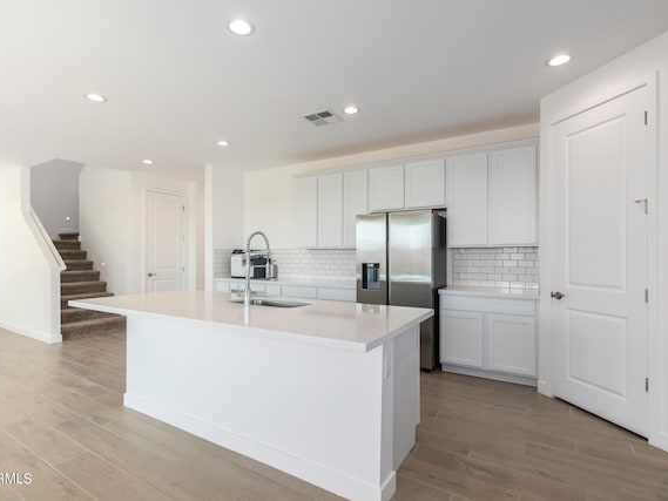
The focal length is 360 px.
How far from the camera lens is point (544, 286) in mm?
3215

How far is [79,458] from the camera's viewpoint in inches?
85.5

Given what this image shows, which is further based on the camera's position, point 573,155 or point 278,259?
point 278,259

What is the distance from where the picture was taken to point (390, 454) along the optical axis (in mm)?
1904

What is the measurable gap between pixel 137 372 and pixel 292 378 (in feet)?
5.08

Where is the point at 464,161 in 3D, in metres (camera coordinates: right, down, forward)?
(1.37, -0.94, 3.90)

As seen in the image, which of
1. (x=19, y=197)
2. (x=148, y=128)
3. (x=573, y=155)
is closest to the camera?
(x=573, y=155)

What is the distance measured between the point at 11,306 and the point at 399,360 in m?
6.44

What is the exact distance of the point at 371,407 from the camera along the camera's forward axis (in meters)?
1.81

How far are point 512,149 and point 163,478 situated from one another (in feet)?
12.8

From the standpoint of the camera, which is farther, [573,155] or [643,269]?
[573,155]

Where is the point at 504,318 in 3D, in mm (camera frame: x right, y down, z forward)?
(1604, 644, 3491)

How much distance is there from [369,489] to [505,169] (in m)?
3.16

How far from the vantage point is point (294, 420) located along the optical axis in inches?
81.5

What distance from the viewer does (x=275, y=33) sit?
7.18ft

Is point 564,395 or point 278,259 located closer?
point 564,395

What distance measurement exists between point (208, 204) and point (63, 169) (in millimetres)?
4830

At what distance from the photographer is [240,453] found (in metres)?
2.25

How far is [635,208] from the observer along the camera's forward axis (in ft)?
8.24

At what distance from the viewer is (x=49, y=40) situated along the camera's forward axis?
220cm

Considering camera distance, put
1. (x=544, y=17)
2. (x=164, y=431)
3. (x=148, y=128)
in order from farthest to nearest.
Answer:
1. (x=148, y=128)
2. (x=164, y=431)
3. (x=544, y=17)

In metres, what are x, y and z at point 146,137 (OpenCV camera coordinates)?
(-2.14, -1.28, 4.10)

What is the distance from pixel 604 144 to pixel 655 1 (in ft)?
3.09
